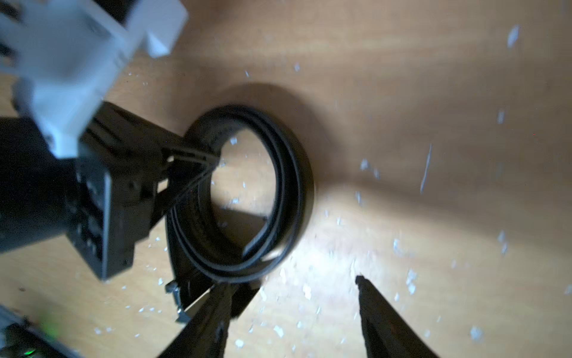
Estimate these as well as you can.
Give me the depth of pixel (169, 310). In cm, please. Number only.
23.0

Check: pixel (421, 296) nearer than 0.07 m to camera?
No.

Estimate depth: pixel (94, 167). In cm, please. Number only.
9.2

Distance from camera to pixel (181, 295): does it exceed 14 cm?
Yes.

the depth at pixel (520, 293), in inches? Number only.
5.1

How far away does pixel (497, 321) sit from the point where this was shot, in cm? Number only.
13.5

